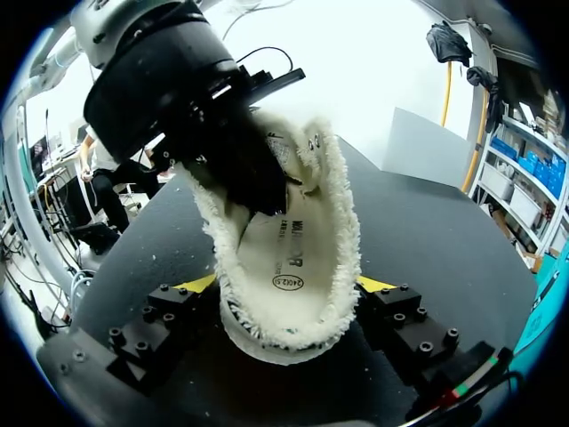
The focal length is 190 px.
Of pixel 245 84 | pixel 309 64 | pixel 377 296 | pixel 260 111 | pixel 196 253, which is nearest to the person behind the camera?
pixel 377 296

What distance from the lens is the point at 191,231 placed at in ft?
0.532

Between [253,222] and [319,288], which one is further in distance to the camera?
[253,222]

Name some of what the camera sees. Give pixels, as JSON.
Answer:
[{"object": "shoe", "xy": [293, 329]}]

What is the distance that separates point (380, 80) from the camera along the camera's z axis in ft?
3.570

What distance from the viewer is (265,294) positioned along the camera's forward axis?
9.3 cm

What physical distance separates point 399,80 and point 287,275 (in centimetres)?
176.2

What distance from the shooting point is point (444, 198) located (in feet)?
0.931

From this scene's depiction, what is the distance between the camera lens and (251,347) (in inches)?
2.39

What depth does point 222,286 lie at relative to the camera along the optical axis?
0.073 m

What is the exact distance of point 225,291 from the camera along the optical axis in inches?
2.79

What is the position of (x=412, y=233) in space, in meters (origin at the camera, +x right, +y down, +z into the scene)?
(0.148, 0.025, 0.184)

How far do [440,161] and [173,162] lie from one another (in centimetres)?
51.2

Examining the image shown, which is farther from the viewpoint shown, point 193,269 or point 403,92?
point 403,92

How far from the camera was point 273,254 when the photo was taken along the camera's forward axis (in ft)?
0.400

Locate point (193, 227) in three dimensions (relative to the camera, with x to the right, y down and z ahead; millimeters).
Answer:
(-92, 15, 167)

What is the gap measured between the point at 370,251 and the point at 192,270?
0.505 feet
